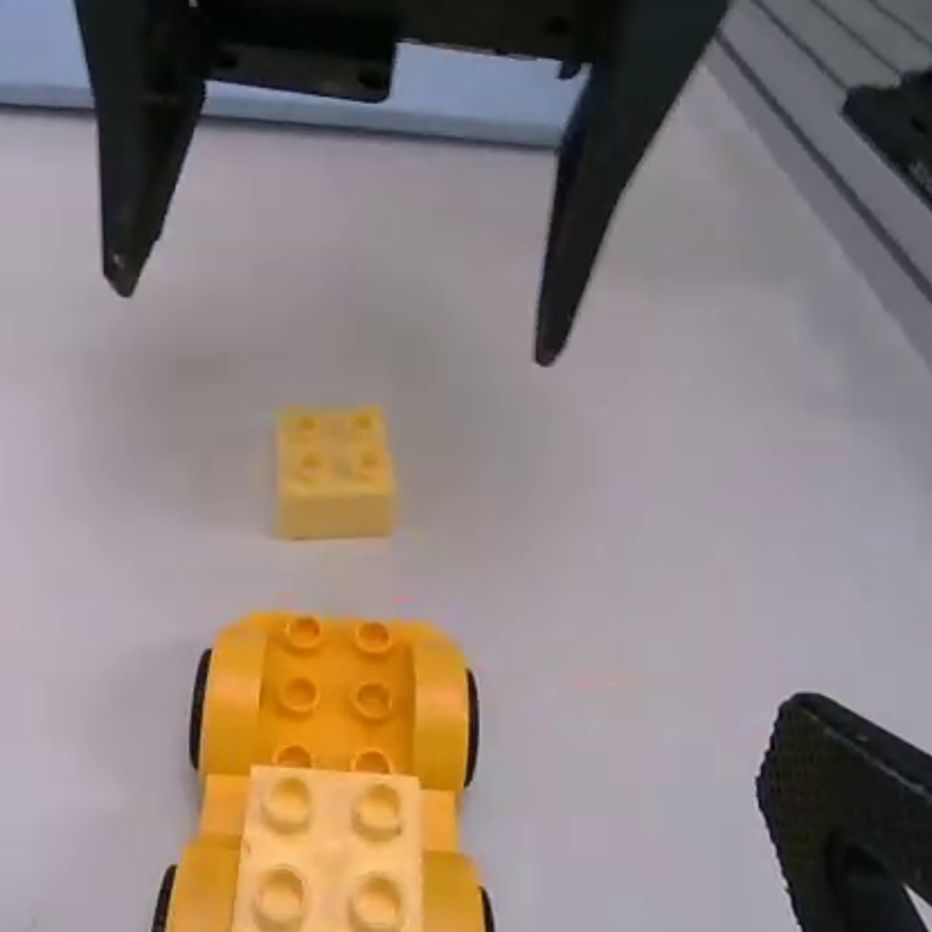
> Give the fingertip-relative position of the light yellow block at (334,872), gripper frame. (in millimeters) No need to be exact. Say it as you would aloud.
One millimetre left, sixty-one millimetres down, thirty-one millimetres forward.
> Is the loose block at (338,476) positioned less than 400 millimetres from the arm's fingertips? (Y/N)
Y.
